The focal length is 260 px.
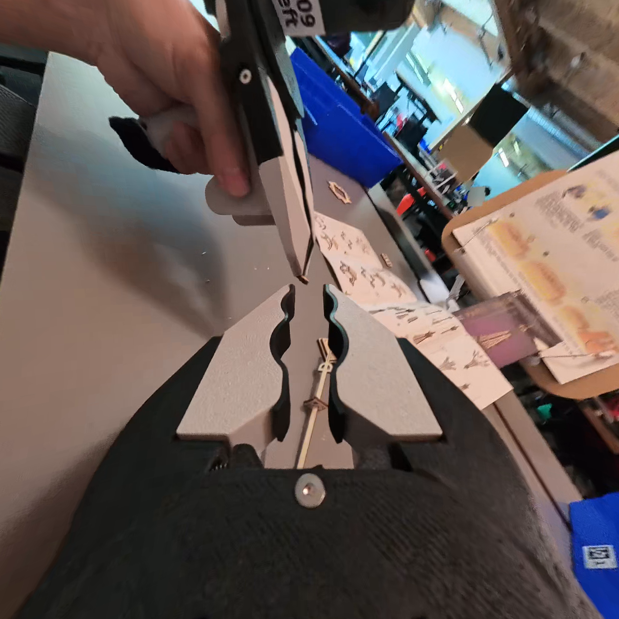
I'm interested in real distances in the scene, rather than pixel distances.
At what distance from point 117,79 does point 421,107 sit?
5813 mm

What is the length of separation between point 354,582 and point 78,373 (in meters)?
0.148

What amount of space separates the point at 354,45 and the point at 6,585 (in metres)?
6.186

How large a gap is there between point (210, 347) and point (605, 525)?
590 millimetres

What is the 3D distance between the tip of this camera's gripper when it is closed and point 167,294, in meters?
0.100

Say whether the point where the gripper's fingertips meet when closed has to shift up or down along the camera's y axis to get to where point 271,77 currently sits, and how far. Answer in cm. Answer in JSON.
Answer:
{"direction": "up", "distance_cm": 11.0}

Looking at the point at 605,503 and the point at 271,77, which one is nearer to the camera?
the point at 271,77

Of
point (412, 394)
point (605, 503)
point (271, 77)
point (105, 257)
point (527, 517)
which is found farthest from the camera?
point (605, 503)

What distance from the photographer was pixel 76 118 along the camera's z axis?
208 millimetres

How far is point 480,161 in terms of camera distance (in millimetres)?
1680

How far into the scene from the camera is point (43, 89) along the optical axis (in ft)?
0.665

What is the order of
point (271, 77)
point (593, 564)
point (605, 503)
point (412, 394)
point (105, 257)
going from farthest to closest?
1. point (605, 503)
2. point (593, 564)
3. point (105, 257)
4. point (271, 77)
5. point (412, 394)

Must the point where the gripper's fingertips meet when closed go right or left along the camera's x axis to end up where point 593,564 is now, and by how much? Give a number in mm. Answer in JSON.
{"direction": "right", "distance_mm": 347}

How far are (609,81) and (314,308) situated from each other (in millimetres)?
7604

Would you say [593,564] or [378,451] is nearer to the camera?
[378,451]

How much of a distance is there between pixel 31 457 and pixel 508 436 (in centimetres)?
56.1

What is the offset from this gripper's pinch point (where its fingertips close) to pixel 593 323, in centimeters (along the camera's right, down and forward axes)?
(40.9, 3.4, 22.1)

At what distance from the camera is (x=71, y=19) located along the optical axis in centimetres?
13.5

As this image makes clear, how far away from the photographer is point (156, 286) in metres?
0.176

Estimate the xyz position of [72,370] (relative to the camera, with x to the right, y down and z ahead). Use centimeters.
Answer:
(-11.5, 2.9, 12.5)

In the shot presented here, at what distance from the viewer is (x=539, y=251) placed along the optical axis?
422mm

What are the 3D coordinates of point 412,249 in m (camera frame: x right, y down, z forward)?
(0.270, -0.157, 0.679)

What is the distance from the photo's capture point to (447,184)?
6.296 feet

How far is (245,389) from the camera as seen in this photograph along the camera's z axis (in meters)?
0.074

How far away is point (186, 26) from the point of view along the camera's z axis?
128mm

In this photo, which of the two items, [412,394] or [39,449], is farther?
[39,449]

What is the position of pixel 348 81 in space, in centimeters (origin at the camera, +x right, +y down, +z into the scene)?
(40.5, -235.4, 268.4)
